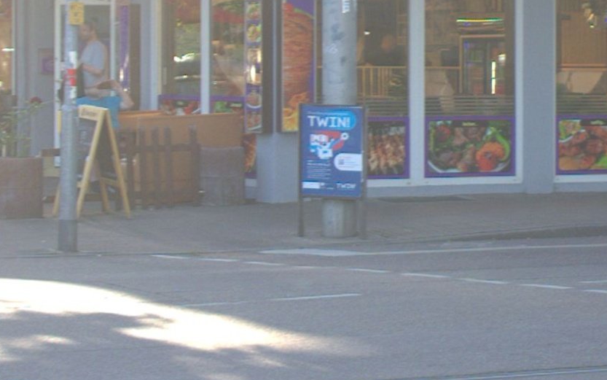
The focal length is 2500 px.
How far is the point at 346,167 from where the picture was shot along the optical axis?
2361cm

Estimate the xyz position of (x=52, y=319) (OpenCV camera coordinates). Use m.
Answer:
(-1.62, 0.83, 16.18)

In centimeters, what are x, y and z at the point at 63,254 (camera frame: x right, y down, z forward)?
(-215, 57, 2239)

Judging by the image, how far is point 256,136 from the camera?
26985 millimetres

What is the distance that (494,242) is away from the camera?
23814 mm

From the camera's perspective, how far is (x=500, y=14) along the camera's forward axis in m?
34.1

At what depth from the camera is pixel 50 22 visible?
1271 inches

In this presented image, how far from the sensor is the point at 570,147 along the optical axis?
27.7m

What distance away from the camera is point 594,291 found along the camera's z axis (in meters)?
18.1

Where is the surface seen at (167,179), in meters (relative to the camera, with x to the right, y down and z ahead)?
(-1.40, -0.11, 25.80)

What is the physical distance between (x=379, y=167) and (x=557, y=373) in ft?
35.2

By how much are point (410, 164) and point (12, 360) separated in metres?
13.5

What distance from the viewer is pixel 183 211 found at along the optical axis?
84.8 feet

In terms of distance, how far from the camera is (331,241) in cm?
2358
